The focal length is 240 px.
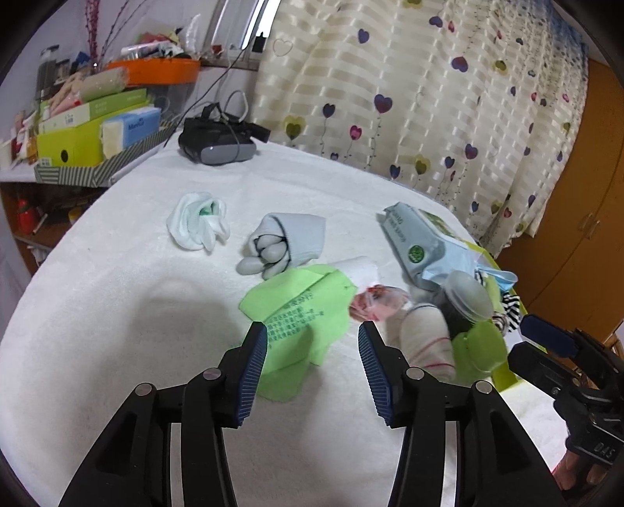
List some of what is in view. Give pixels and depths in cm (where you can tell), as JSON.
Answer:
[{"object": "cluttered shelf", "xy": [97, 128]}, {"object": "grey headset", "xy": [216, 146], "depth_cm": 34.3}, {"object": "folded green cloth", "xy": [296, 312], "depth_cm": 17.9}]

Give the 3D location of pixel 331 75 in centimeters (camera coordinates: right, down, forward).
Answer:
(5.5, -52.6, 51.3)

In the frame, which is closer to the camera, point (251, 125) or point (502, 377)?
point (502, 377)

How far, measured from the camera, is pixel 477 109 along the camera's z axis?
0.601m

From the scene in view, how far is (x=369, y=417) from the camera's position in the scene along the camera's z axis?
154mm

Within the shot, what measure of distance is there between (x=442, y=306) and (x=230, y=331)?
8.13 inches

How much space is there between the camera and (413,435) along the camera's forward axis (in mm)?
48

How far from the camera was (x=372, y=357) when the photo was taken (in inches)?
3.61

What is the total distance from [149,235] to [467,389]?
0.284 meters

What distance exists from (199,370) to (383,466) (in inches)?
5.96

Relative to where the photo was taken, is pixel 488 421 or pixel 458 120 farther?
pixel 458 120

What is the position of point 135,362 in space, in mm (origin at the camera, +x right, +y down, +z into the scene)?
(-125, 69, 127)

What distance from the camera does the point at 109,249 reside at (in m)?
0.181

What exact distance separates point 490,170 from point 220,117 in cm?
99.2

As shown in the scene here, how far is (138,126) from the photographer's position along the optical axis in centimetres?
30.8

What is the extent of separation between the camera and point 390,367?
81 mm

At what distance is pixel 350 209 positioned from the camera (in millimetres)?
386

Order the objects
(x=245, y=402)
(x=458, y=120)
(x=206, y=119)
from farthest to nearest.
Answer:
(x=458, y=120) → (x=206, y=119) → (x=245, y=402)
